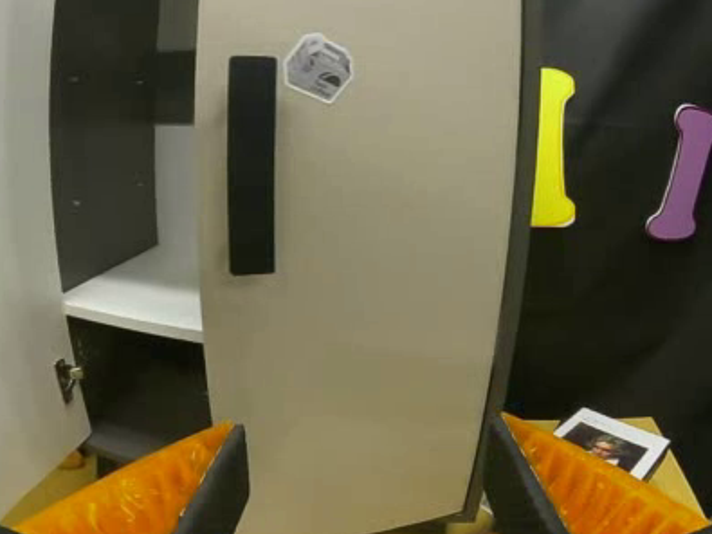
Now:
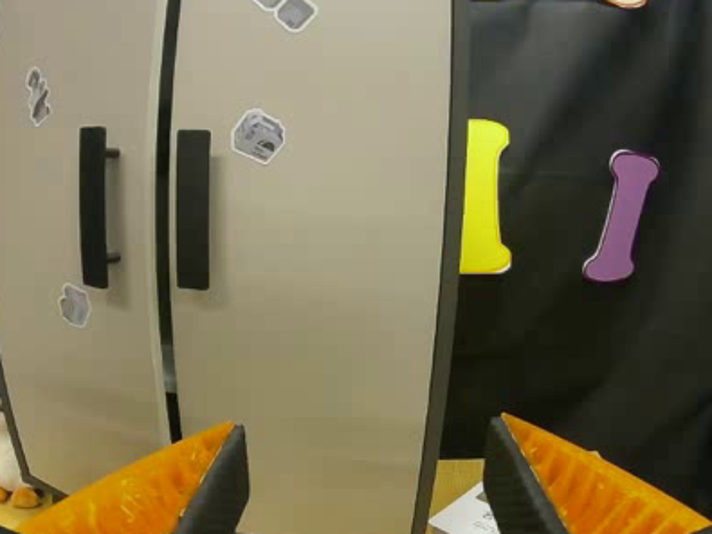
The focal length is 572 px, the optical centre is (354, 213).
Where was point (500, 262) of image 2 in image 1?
[565, 215]
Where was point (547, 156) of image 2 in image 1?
[612, 107]
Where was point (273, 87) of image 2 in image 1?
[336, 13]
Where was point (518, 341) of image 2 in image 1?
[582, 298]
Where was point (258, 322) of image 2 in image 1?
[317, 270]
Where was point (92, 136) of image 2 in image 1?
moved
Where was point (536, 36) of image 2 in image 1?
out of view
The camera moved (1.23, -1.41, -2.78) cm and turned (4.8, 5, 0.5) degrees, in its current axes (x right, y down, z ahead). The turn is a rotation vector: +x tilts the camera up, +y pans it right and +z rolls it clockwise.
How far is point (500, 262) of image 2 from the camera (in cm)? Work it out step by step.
Same point in image 1: (565, 215)
Lens distortion: too large to triangulate
Depth by eye ≈ 98.3 cm
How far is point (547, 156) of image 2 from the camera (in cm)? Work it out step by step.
Same point in image 1: (612, 107)
Lens distortion: too large to triangulate
Depth by eye ≈ 98.3 cm
